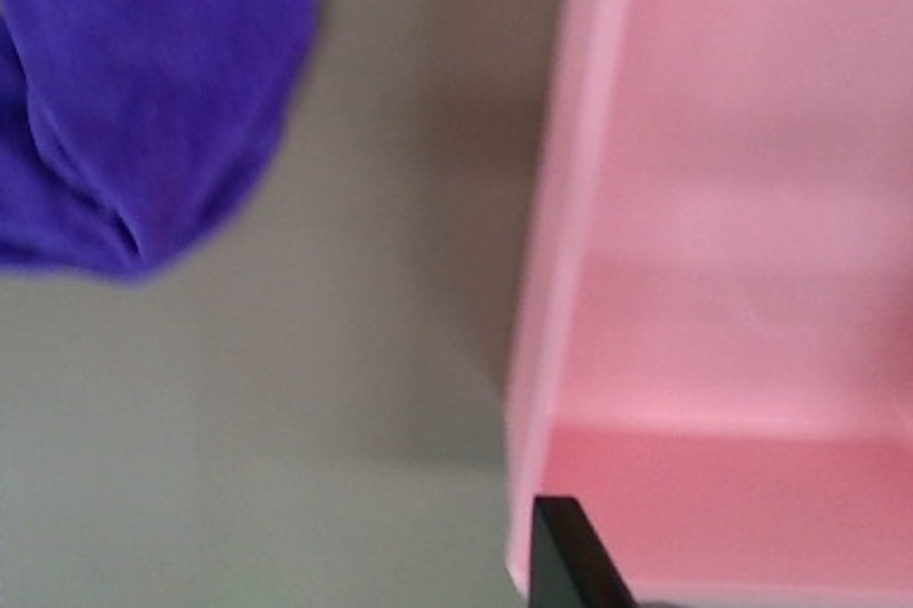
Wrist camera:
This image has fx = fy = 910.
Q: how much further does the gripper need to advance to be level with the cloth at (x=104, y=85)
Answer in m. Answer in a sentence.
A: The forward distance from the fingertips along the tool axis to the cloth at (x=104, y=85) is 0.221 m.
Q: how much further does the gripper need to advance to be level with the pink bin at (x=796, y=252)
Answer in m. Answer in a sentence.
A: The forward distance from the fingertips along the tool axis to the pink bin at (x=796, y=252) is 0.260 m.
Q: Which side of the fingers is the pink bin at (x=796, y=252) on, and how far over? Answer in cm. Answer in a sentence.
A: I need to move sideways to line up with the pink bin at (x=796, y=252), and the move is 23.1 cm right.
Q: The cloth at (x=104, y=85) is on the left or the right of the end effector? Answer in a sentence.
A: From the hand's current position, the cloth at (x=104, y=85) is to the left.
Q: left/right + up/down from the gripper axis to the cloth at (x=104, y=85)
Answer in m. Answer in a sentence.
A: The alignment correction needed for the cloth at (x=104, y=85) in the gripper's frame is 0.081 m left and 0.074 m up.
